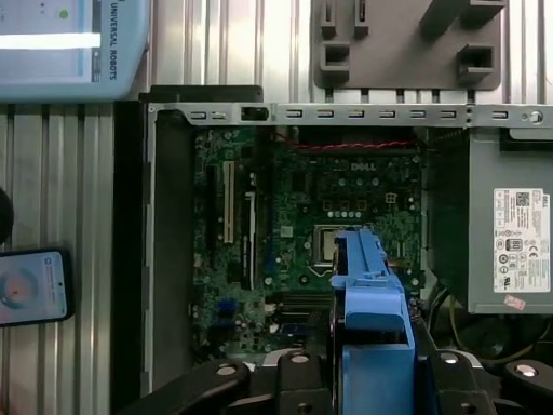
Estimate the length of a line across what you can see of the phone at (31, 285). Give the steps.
True size ≈ 7.7 cm
Opposite edges: (29, 251), (35, 322)
Apparent size = √((35 - 29)² + (322 - 251)²) = 71 px
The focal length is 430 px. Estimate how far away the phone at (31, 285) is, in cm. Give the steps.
Depth = focal length · true size / apparent size = 430 · 7.7 / 71 = 46.6 cm
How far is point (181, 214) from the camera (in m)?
0.399
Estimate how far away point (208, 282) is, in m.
0.455
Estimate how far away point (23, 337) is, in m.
0.471
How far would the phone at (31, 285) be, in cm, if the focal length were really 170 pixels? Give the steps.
Depth = focal length · true size / apparent size = 170 · 7.7 / 71 = 18.4 cm
